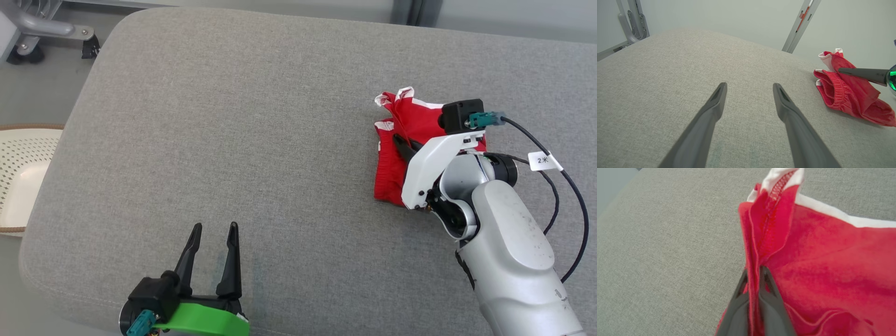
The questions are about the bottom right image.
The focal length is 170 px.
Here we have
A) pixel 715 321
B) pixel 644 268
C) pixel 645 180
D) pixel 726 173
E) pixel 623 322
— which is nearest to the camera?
pixel 715 321

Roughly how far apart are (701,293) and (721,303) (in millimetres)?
28

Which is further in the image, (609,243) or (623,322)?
(609,243)

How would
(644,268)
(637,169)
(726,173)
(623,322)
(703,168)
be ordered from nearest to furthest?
(623,322) < (644,268) < (726,173) < (703,168) < (637,169)

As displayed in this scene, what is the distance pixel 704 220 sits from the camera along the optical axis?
0.239 metres

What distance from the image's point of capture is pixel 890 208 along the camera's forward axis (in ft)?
0.528

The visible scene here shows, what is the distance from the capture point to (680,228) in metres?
0.249

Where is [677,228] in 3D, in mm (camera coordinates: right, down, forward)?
(-102, -35, 252)

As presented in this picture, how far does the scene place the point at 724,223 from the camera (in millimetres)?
223

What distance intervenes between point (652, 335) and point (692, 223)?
0.150 meters

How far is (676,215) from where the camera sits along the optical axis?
26.7 cm

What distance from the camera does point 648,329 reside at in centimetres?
19.2

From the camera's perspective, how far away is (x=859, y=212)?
167 mm

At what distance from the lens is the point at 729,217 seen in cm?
22.5

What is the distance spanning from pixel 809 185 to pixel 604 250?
355 mm

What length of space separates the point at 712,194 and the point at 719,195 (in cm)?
1.5

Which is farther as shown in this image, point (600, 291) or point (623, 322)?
point (600, 291)

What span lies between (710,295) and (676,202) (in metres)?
0.185

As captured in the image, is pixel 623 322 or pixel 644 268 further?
pixel 644 268

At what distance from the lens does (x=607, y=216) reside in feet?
1.219

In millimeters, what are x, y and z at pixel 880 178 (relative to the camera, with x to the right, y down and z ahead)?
(150, -83, 185)

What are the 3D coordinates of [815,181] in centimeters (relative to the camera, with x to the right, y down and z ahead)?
(8.5, -8.7, 20.9)

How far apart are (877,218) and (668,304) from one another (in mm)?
239
